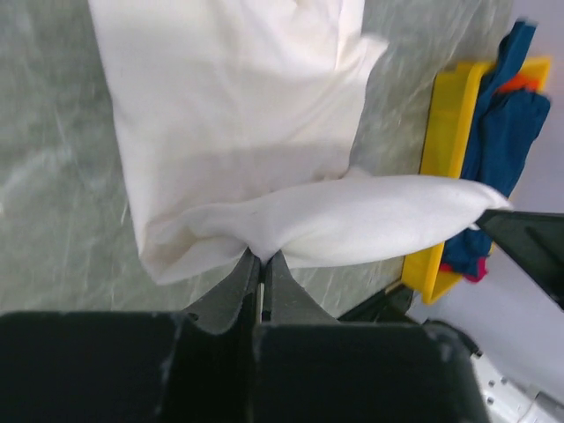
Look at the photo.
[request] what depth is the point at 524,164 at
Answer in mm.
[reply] 550 mm or so.
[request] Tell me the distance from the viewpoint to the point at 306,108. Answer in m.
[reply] It's 0.327 m away.
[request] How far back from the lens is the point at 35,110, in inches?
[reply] The camera is 8.1 in from the point at 35,110.
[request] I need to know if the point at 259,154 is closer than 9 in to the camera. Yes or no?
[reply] No
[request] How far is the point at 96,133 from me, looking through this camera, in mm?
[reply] I'd say 232 mm.
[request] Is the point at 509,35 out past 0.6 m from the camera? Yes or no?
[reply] No
